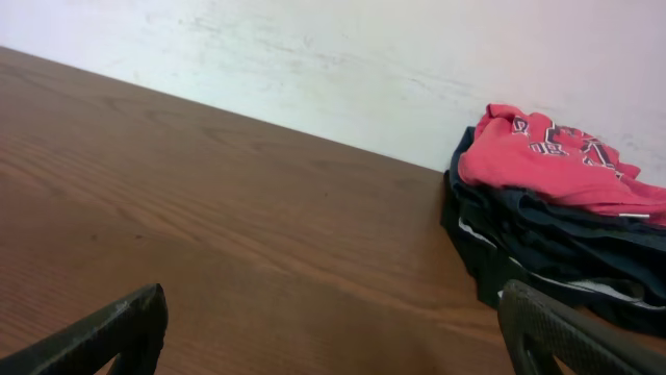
Horizontally, the black fabric at (569, 244) is offset from the gripper to the right.
